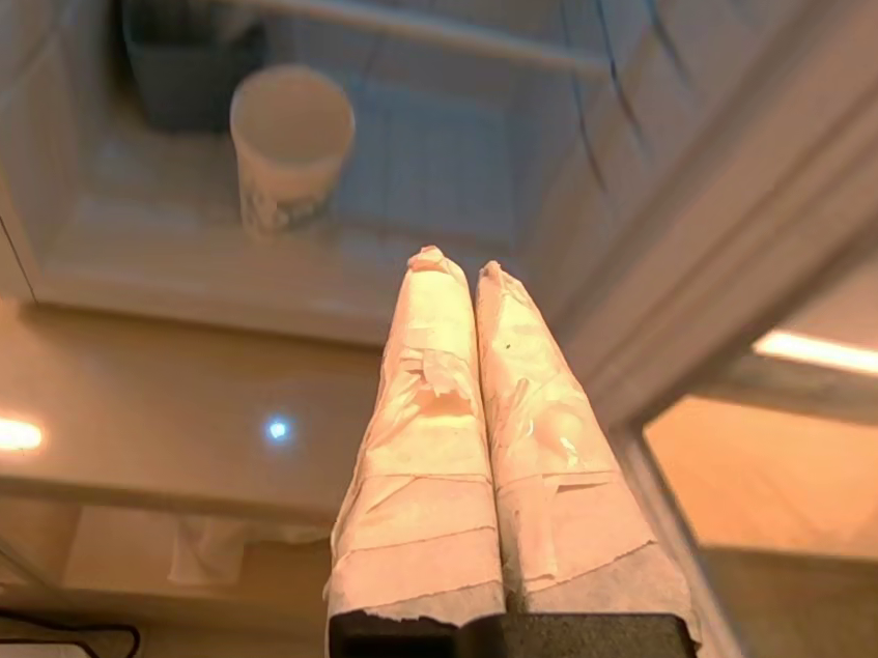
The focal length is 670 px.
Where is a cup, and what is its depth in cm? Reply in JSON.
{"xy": [289, 144], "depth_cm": 38.4}
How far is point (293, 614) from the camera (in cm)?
91.3
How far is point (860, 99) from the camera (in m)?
0.21
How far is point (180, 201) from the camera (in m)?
0.45
